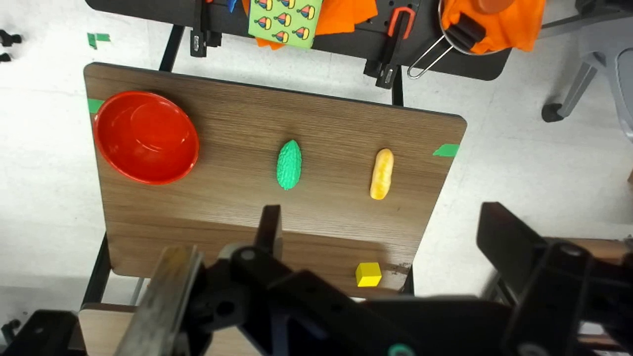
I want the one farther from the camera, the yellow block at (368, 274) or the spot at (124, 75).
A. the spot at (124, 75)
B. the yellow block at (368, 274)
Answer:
B
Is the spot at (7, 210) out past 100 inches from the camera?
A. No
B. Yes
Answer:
A
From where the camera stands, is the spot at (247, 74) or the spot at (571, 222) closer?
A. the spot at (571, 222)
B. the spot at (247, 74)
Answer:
B
